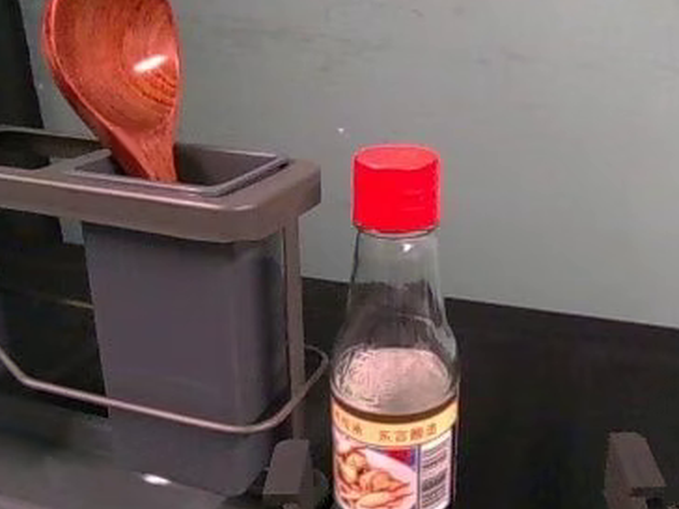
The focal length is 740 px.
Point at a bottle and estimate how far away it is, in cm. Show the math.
Position in the image: (394, 414)
Edge pixels: (332, 369), (459, 369)
Apparent size = 459 − 332 = 127 px
Real size ≈ 4.4 cm
Depth = focal length × real size / apparent size = 740 × 4.4 / 127 = 25.6 cm
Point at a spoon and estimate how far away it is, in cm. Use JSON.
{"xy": [116, 64], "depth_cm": 26.9}
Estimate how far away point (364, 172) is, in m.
0.233
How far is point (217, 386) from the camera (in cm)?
25.1
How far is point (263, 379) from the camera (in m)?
0.261
